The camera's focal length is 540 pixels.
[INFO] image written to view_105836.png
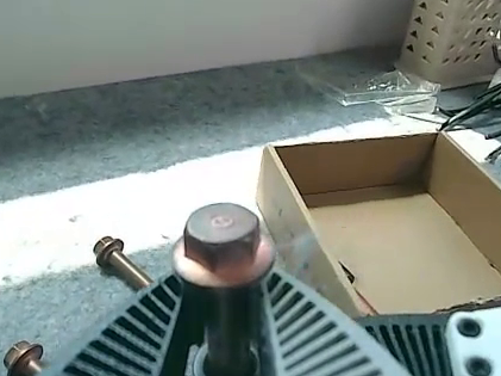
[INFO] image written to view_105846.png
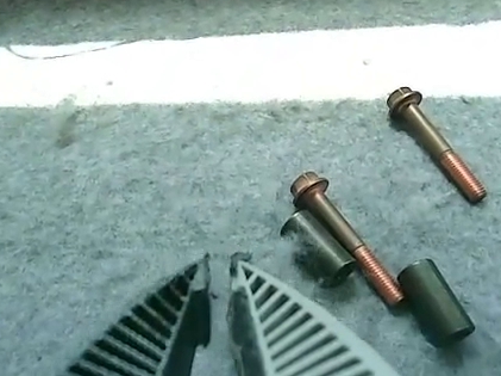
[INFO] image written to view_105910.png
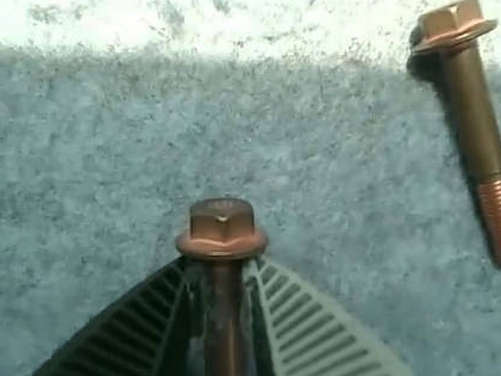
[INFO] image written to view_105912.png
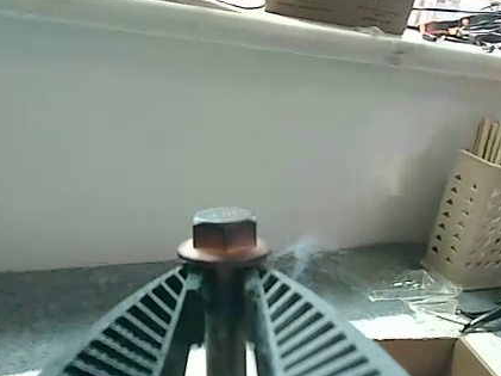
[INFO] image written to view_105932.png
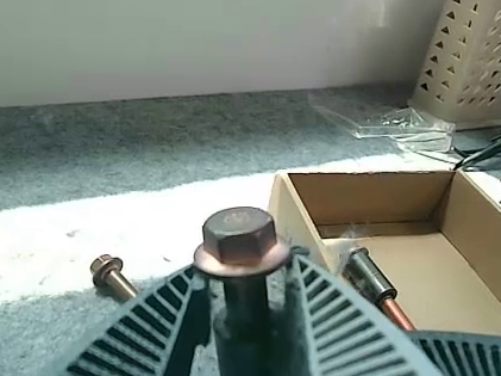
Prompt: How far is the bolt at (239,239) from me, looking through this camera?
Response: 12.0cm.

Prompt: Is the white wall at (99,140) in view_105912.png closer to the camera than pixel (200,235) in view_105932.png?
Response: No.

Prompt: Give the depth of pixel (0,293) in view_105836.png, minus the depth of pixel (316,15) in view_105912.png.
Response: -26.3cm.

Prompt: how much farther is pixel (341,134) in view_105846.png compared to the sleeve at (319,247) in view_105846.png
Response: 6.1cm.

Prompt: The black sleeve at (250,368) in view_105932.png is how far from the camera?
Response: 12.3cm.

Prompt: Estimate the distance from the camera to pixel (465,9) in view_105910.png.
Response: 13.2cm.

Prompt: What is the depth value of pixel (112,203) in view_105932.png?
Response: 37.6cm.

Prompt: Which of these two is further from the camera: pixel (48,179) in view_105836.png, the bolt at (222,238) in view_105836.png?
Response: Pixel (48,179) in view_105836.png.

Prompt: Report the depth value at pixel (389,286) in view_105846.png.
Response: 23.7cm.

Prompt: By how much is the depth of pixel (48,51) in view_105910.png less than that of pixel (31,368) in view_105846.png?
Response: 7.9cm.

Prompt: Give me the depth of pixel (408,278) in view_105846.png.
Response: 23.3cm.

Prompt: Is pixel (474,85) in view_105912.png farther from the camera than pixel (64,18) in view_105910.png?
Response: Yes.

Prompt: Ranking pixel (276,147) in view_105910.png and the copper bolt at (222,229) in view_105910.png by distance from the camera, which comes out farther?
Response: Pixel (276,147) in view_105910.png.

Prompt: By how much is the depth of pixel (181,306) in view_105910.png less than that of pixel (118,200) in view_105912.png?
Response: 42.0cm.

